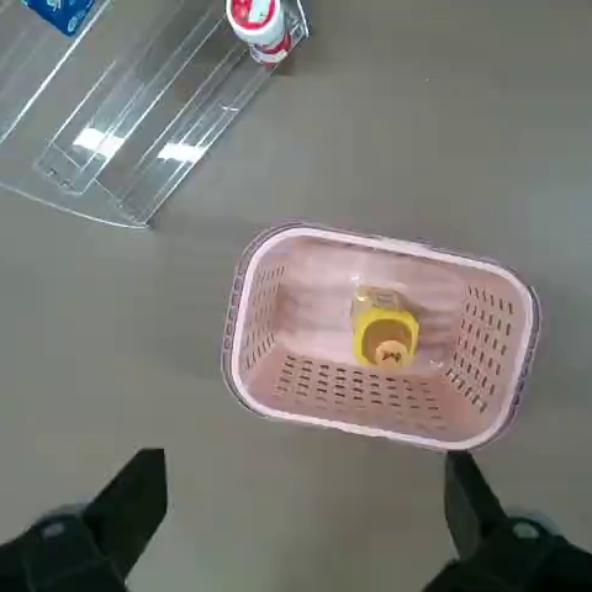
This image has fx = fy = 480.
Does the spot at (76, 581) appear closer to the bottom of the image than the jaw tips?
Yes.

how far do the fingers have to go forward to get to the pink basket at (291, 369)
Approximately 15.5 inches.

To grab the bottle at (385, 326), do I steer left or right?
That's right.

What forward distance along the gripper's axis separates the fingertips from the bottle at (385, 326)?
About 11.8 inches, forward only.

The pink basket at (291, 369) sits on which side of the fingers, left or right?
Left.

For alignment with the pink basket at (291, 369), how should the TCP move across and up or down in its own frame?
Go 1.9 inches left and 3.0 inches down.

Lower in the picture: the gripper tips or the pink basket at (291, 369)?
The gripper tips are lower in the picture.

